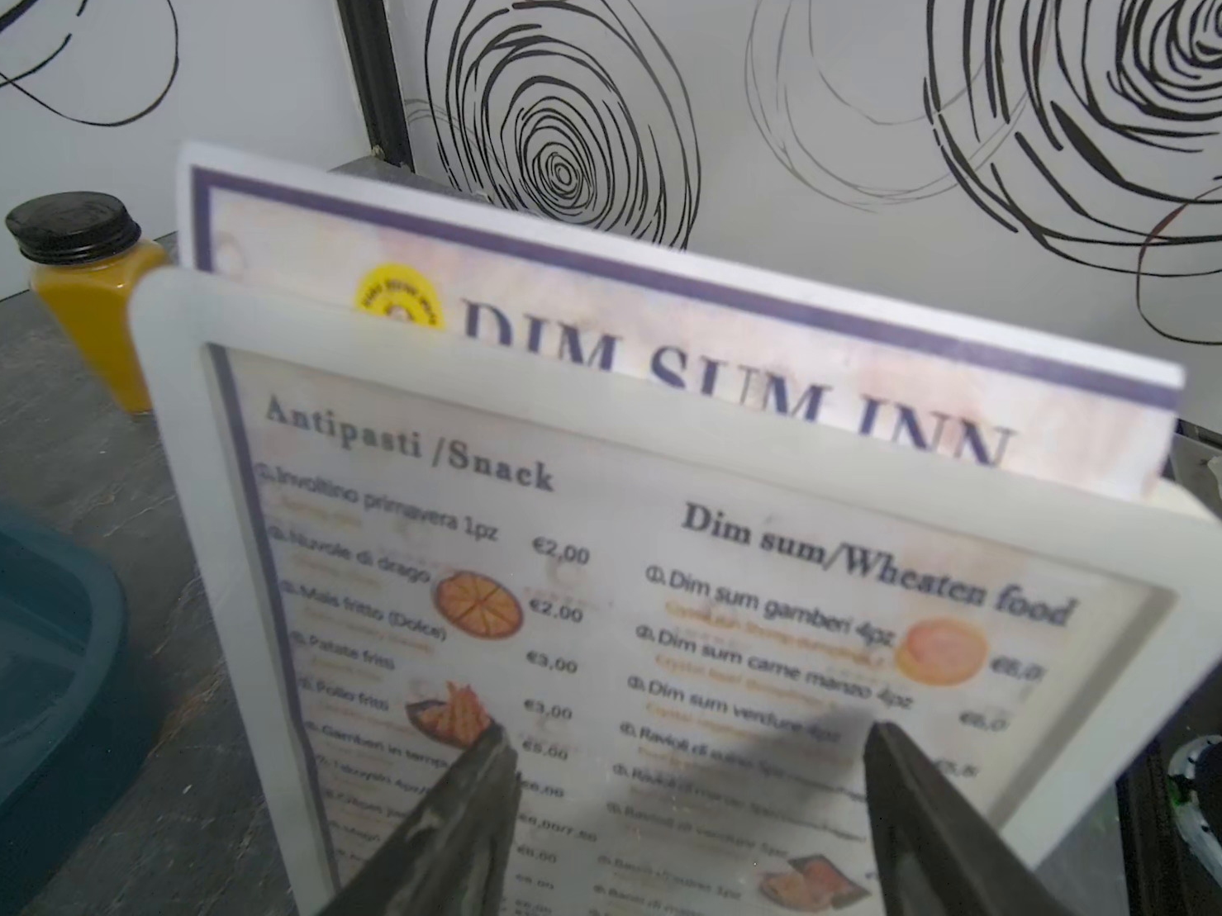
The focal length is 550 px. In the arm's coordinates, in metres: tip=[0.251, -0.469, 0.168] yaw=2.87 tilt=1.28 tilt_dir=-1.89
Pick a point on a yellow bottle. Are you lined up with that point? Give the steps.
Yellow bottle: pixel (90, 249)
Where the gripper would land if lowered vertically: (672, 779)
Error right in the picture ≈ -0.276 m
Error up in the picture ≈ 0.210 m
Picture right, in the arm's axes = (cos(yaw), sin(yaw)) = (cos(2.87), sin(2.87)) = (-0.963, 0.268)
Picture up, in the arm's axes = (-sin(yaw), cos(yaw)) = (-0.268, -0.963)
Move = error right × picture right + error up × picture up = -0.276 × (-0.963, 0.268) + 0.210 × (-0.268, -0.963) = (0.210, -0.276) m
New position = tip + move = (0.251, -0.469) + (0.210, -0.276) = (0.461, -0.745) m
Distance to move = √(0.210² + (-0.276)²) = 0.347 m
Lined up (within 0.02 m)? 0.347 ≥ 0.02, so no
